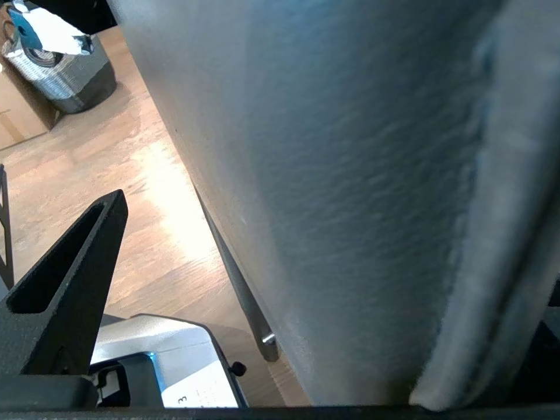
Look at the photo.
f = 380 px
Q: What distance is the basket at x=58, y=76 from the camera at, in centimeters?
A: The depth is 152.7 centimeters.
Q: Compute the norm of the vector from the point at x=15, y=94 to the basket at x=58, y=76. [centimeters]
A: Around 18.8 centimeters, point to point.
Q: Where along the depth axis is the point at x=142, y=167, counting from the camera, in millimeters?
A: Approximately 1381 millimeters.
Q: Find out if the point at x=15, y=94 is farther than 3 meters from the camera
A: no
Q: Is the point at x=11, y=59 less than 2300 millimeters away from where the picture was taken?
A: yes
